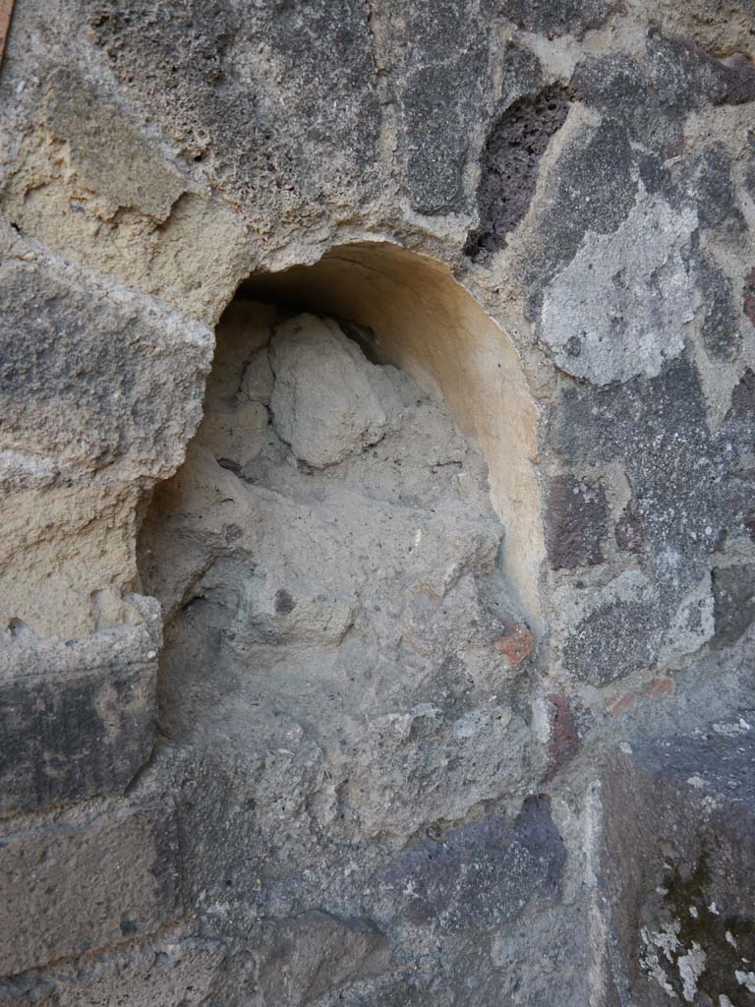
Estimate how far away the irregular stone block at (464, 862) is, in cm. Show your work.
Opposite edges: (393, 903), (563, 844)
Real size ~ 20.5 cm
Apparent size = sqrt((563 - 393)**2 + (903 - 844)**2) = 180 px
Focal length ~ 810 px
Depth = focal length * real size / apparent size = 810 * 20.5 / 180 = 92.2 cm
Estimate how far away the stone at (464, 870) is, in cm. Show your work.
Opposite edges: (393, 903), (563, 844)
Real size ~ 20.5 cm
Apparent size = sqrt((563 - 393)**2 + (903 - 844)**2) = 180 px
Depth = focal length * real size / apparent size = 810 * 20.5 / 180 = 92.2 cm
